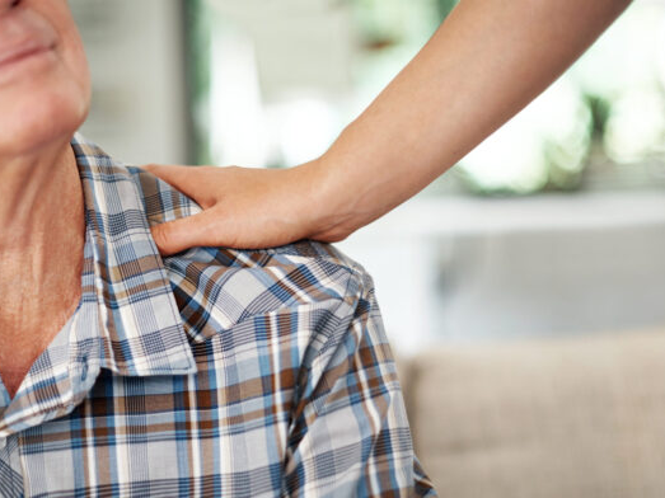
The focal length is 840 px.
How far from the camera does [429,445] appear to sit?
1546 millimetres

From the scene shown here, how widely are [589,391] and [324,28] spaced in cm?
201

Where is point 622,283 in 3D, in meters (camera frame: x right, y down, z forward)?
(1.05, 0.13, 3.09)

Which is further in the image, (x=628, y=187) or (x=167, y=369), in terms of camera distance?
(x=628, y=187)

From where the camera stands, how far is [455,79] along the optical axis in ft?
2.71

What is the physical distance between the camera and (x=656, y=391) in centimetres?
153

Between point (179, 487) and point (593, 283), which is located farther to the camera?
point (593, 283)

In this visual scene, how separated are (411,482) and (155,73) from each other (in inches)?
103

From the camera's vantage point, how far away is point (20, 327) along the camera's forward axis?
86cm

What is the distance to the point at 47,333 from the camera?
863 mm

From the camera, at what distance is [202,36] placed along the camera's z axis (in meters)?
3.19

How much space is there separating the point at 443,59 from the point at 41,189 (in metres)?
0.42

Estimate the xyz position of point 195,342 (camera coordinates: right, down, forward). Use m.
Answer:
(-0.14, 0.09, 0.82)

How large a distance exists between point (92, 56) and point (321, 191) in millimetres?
2560

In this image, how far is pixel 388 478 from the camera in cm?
81

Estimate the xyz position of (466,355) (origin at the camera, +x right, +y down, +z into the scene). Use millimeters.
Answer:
(262, 209, 1660)

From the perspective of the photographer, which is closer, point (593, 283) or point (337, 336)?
point (337, 336)

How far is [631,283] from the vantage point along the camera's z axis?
10.1 ft

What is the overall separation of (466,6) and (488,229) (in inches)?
92.4

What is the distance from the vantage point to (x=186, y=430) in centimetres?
80

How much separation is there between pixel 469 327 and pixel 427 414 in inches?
64.5
